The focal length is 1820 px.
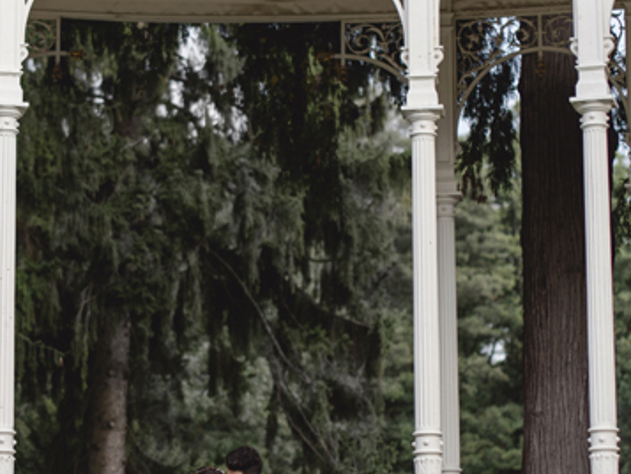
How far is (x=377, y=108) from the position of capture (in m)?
17.2

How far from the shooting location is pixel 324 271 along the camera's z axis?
1994cm

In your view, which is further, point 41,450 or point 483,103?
point 41,450

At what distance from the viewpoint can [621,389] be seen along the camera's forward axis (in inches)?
1270

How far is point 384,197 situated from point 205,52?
2.75 meters

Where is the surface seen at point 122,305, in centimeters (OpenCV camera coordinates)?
(-206, 73, 1933)

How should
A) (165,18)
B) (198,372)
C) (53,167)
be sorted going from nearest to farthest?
(165,18) → (53,167) → (198,372)

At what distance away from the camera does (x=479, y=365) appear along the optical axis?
115ft

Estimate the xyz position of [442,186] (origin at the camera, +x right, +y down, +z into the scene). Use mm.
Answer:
(799, -316, 11519)

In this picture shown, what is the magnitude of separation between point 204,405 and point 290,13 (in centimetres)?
1580

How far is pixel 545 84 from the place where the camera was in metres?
12.5

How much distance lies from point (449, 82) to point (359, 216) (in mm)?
8688

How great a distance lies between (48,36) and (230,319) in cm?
856

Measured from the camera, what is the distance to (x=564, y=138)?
12469mm

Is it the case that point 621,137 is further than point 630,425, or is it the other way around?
point 630,425

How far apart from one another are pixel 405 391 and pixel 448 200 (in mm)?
21888

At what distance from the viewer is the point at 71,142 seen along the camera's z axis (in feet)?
63.4

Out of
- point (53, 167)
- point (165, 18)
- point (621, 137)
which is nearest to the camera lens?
point (165, 18)

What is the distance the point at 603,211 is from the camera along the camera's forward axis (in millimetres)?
9509

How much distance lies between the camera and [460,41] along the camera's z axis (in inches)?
465

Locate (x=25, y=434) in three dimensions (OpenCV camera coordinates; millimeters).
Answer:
(-3292, 2239, 20470)

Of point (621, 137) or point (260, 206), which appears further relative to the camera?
point (260, 206)

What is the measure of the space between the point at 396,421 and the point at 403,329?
1796 millimetres
